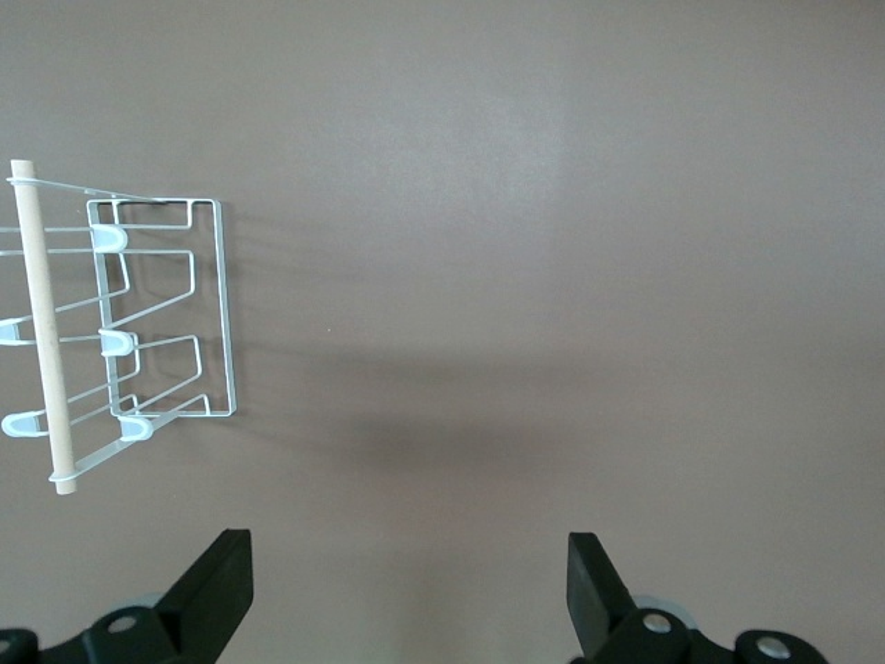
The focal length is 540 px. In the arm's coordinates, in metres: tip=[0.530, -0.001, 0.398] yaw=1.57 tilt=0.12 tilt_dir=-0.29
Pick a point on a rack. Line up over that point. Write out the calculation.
Rack: pixel (118, 339)
Spot straight below the gripper: (450, 319)
Error right in the picture: about -0.248 m
Error up in the picture: about 0.015 m, ignoring height (the point only appears below the landing spot because of the viewpoint)
Picture right, in the arm's axes = (cos(yaw), sin(yaw)) = (cos(1.57), sin(1.57)) = (0.001, 1.000)
Picture up, in the arm's axes = (-sin(yaw), cos(yaw)) = (-1.000, 0.001)
Move = error right * picture right + error up * picture up = -0.248 * (0.001, 1.000) + 0.015 * (-1.000, 0.001) = (-0.015, -0.248) m
New position = tip + move = (0.530, -0.001) + (-0.015, -0.248) = (0.515, -0.249) m
Distance to move = sqrt((-0.015)^2 + (-0.248)^2) = 0.248 m
Lined up to begin with (within 0.02 m)? 0.248 >= 0.02, so no
